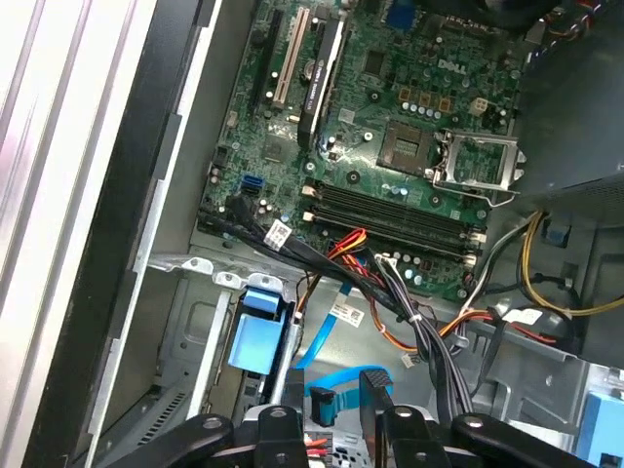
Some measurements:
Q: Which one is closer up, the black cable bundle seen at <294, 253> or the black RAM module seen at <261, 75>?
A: black cable bundle
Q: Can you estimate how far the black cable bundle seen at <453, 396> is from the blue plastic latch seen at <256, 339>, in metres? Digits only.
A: 0.135
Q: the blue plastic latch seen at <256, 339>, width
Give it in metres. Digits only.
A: 0.021
